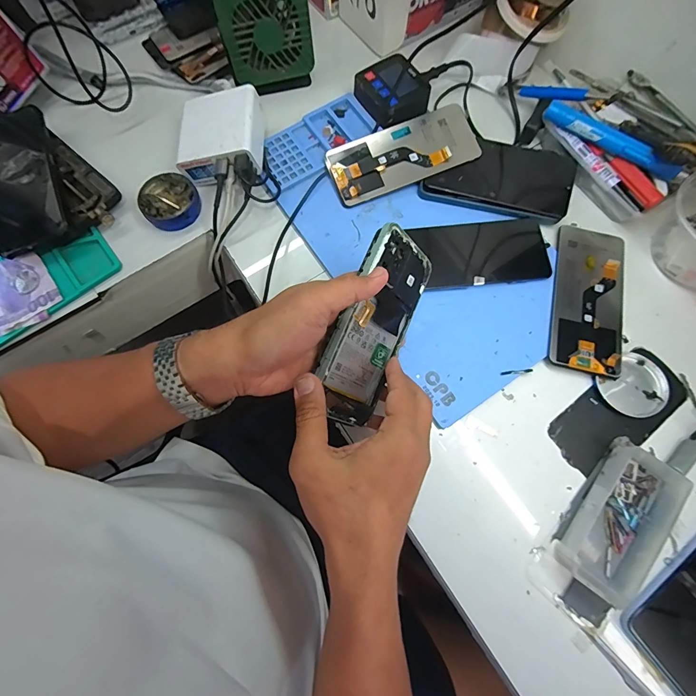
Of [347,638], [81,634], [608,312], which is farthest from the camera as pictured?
[608,312]

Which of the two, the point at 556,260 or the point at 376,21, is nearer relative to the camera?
the point at 556,260

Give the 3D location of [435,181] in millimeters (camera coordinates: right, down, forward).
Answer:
(98, -186, 414)

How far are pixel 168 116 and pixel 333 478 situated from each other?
0.476 meters

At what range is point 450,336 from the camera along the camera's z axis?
380mm

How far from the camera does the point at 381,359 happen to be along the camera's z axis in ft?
1.084

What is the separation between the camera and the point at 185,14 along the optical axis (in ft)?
1.554

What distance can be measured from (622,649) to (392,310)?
13.61 inches

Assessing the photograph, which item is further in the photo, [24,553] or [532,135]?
[532,135]

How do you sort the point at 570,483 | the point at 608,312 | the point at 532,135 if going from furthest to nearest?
the point at 532,135 → the point at 608,312 → the point at 570,483

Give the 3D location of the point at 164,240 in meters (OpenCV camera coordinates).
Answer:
(-0.200, -0.117, 0.404)

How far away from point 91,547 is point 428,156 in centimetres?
45.1

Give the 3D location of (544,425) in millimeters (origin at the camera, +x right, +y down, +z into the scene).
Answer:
(194, 77, 365)

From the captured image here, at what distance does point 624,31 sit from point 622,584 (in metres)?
0.561

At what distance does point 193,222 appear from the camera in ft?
1.349

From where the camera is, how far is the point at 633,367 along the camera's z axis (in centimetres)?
38.0

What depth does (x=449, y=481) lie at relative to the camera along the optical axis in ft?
1.155

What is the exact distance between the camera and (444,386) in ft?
1.197

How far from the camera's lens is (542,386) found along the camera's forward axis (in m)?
0.375

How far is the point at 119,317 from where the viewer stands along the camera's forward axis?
43.9cm

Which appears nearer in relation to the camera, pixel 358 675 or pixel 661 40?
pixel 358 675

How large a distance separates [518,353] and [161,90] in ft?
1.712

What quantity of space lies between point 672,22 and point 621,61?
0.159 feet
